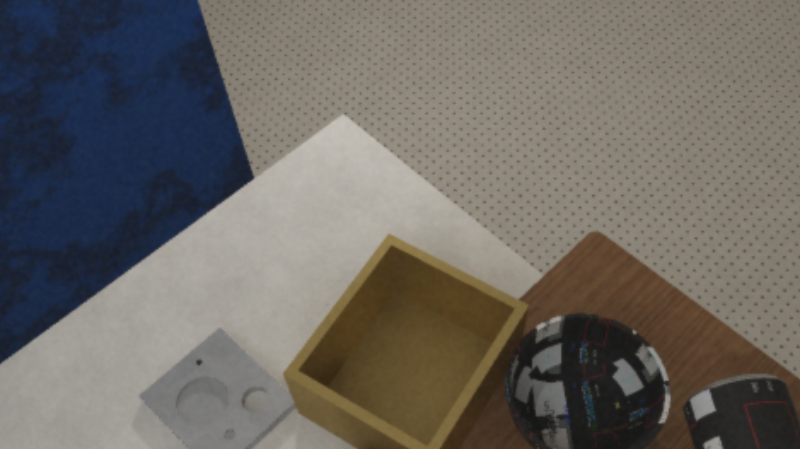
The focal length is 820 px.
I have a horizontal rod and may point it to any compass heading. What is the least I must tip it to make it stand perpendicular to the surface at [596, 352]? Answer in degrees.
32
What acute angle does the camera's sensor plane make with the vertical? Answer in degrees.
56
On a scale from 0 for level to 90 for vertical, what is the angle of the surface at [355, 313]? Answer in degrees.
90
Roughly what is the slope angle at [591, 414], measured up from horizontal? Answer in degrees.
0
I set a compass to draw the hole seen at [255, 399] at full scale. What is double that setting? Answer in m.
0.022
